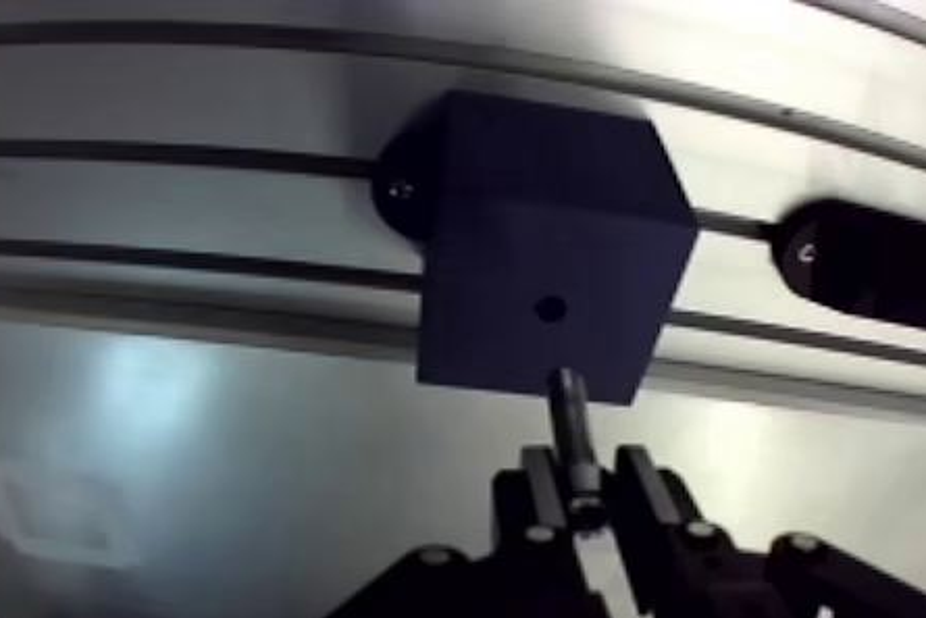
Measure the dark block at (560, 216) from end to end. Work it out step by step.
Actual size: about 9.6 cm
Edge pixels: (542, 393), (571, 111)
Size in pixels = sqrt((571 - 542)^2 + (393 - 111)^2) = 283 px
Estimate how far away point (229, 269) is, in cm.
31.9
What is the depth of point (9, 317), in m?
0.32
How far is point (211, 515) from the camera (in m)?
0.42
